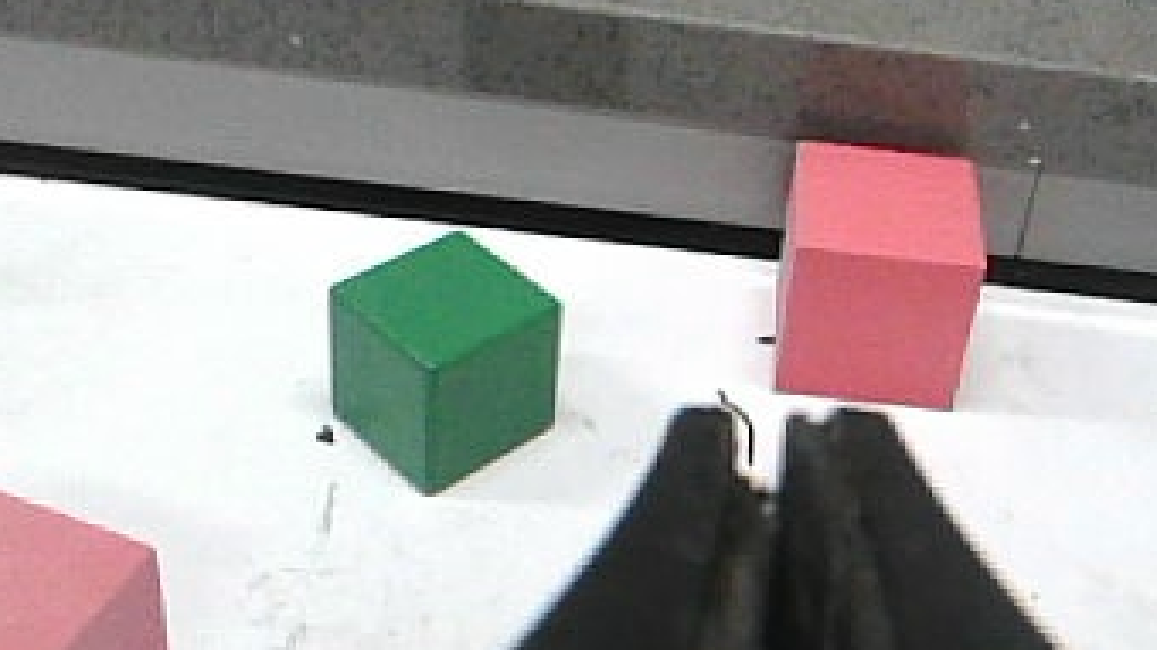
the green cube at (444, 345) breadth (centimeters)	7
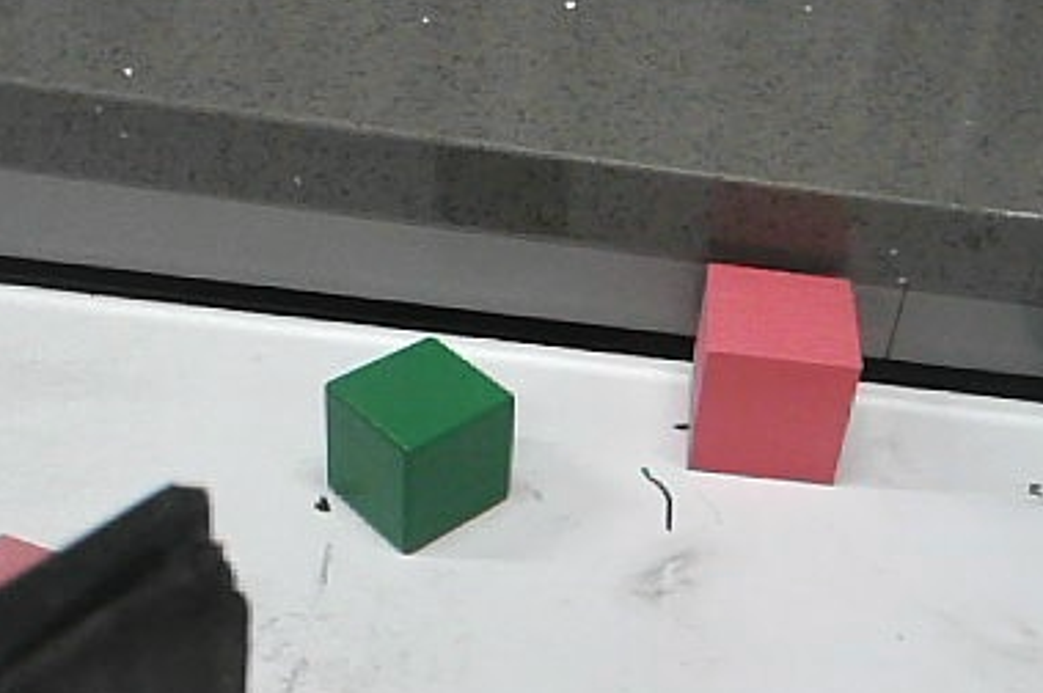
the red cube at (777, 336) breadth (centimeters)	6
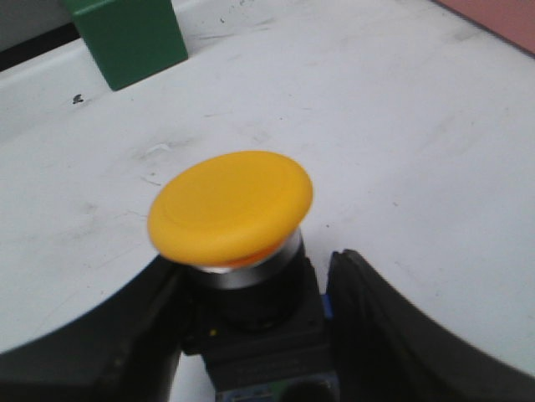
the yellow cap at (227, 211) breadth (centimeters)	4
